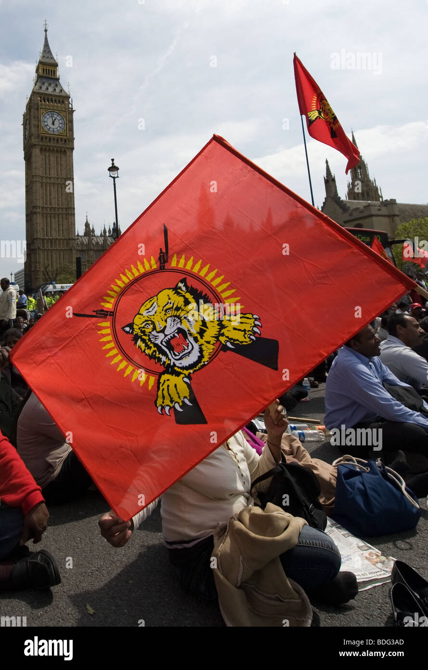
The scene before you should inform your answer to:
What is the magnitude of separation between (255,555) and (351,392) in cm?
251

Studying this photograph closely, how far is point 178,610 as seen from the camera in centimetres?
241

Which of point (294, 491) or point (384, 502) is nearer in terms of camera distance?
point (294, 491)

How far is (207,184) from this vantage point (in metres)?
2.61

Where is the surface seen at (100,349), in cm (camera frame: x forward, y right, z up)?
(242, -58, -7)

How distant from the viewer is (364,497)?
320 centimetres

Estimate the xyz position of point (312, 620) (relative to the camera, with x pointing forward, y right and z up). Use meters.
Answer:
(2.24, 0.46, -1.34)

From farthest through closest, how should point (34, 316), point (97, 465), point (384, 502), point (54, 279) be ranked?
point (54, 279) > point (34, 316) > point (384, 502) > point (97, 465)

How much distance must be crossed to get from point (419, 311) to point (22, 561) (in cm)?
904

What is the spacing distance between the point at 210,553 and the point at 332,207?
64988 mm

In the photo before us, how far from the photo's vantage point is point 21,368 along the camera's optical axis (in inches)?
94.0

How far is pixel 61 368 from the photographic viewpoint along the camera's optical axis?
238 cm

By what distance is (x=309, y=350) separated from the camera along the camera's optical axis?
2.15 meters

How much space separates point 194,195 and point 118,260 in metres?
0.55

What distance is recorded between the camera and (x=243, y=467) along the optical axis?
8.56 feet

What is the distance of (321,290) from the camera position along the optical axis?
7.37 ft

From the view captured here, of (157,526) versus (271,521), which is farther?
(157,526)

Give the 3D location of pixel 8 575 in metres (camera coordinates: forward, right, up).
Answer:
(2.61, -1.12, -1.31)

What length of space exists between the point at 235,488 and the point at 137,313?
3.36ft

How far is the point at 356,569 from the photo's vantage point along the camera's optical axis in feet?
8.96

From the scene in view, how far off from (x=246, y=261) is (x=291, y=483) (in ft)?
3.94

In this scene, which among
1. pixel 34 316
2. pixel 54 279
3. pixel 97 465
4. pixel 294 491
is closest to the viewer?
pixel 97 465

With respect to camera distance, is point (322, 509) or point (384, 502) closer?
point (322, 509)
